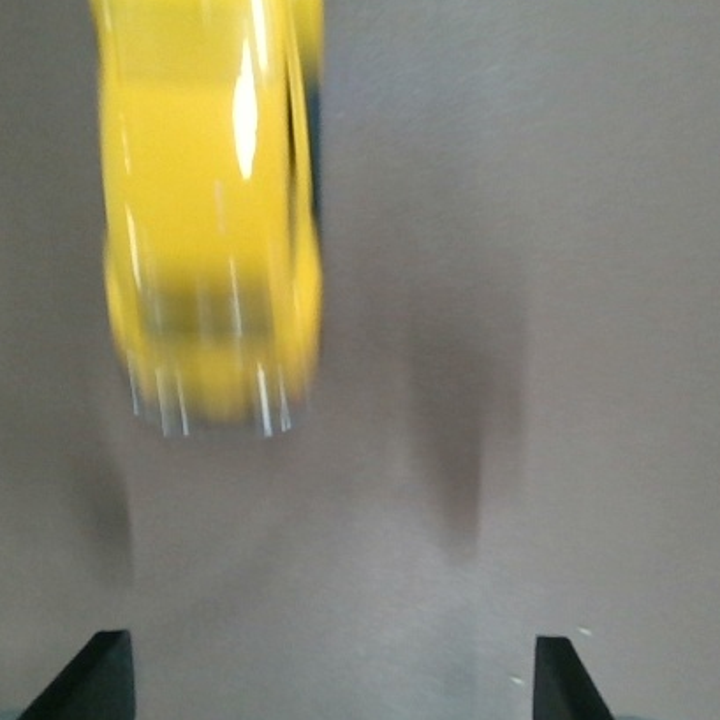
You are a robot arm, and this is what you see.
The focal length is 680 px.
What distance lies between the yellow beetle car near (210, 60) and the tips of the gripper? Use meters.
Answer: 0.13 m
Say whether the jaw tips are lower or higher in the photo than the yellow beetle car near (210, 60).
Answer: lower
